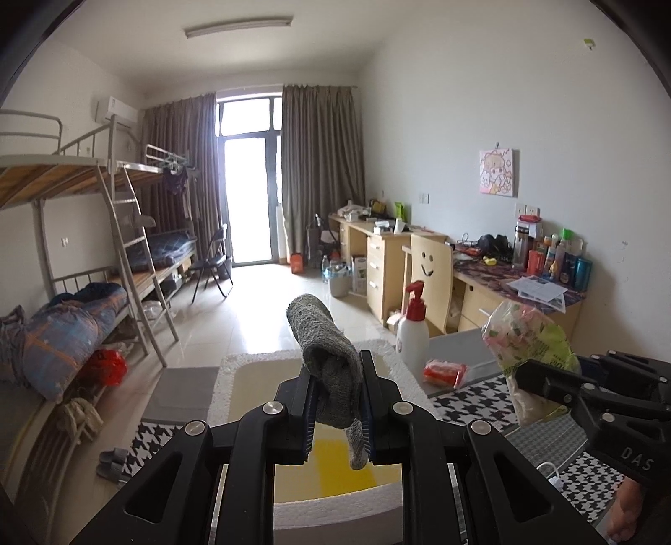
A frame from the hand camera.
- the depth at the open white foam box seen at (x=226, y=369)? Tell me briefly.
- Approximately 22.1 centimeters.
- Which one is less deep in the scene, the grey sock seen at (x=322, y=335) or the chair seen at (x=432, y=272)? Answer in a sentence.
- The grey sock sits closer.
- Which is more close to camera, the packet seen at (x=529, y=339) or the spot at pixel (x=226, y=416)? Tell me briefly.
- The packet seen at (x=529, y=339), it seems.
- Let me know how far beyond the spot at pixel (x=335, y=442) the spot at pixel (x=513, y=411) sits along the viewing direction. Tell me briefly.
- By about 6.3 centimeters.
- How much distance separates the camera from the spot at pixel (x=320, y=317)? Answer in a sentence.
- The camera is 10.7 centimeters from the spot at pixel (x=320, y=317).
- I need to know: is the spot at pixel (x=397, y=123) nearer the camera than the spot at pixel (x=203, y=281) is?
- yes
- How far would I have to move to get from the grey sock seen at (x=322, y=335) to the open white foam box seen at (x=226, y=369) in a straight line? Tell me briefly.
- Straight line: 17.2 centimeters.
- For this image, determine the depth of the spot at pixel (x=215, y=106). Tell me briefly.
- 267.0 centimeters.
